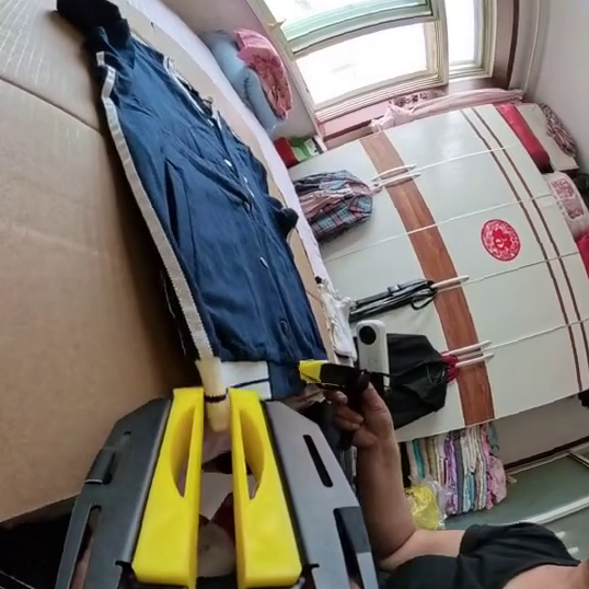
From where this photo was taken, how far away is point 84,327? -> 17.9 cm
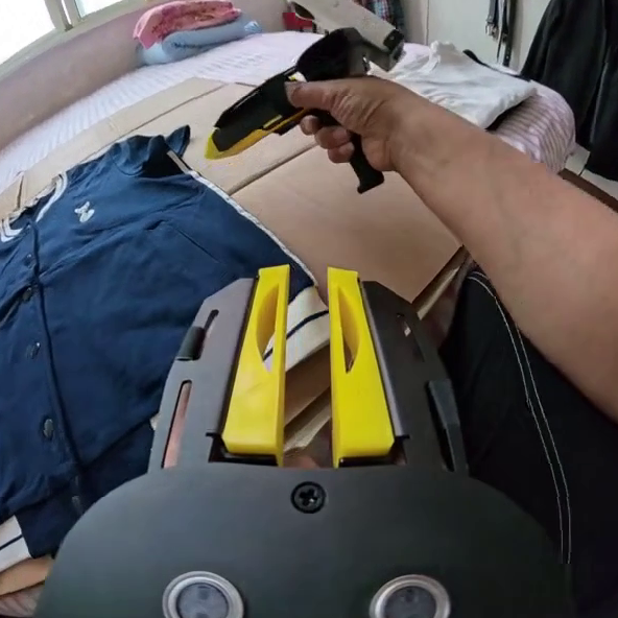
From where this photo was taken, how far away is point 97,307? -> 36.3 cm
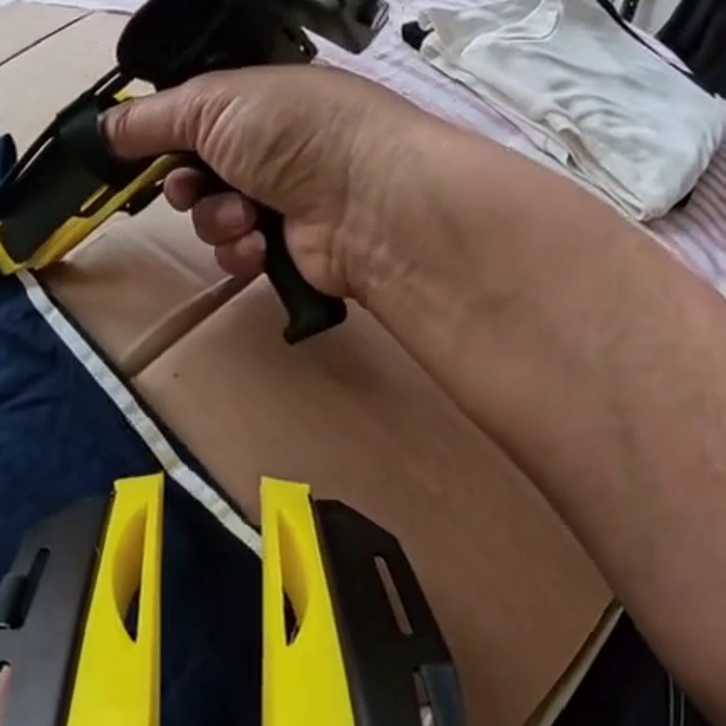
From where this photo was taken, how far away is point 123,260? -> 34.9 cm
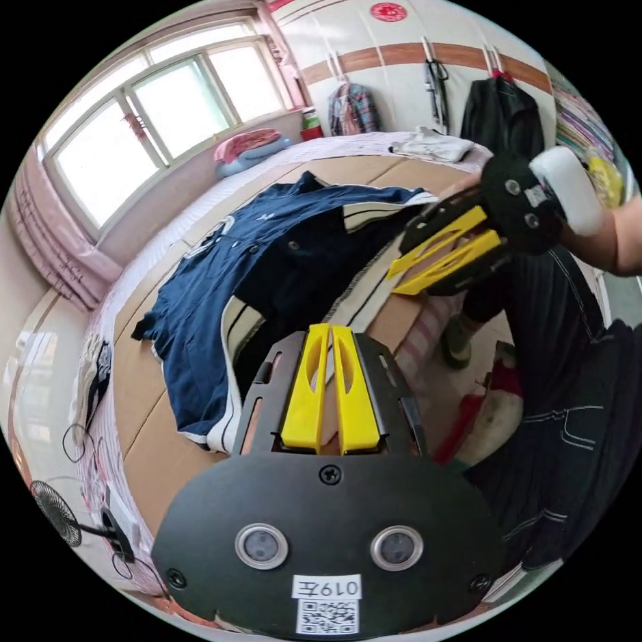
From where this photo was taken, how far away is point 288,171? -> 98.1 cm
